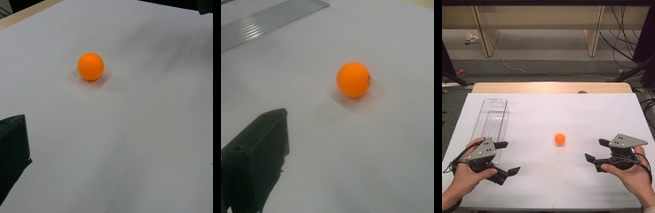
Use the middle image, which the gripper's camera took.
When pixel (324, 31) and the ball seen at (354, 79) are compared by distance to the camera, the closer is the ball seen at (354, 79).
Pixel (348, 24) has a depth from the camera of 39 cm.
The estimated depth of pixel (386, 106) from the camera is 24 cm.
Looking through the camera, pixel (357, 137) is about 22 cm away.
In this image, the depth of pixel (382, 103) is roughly 25 cm.
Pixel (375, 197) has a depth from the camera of 18 cm.
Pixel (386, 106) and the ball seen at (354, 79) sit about 5 cm from each other.
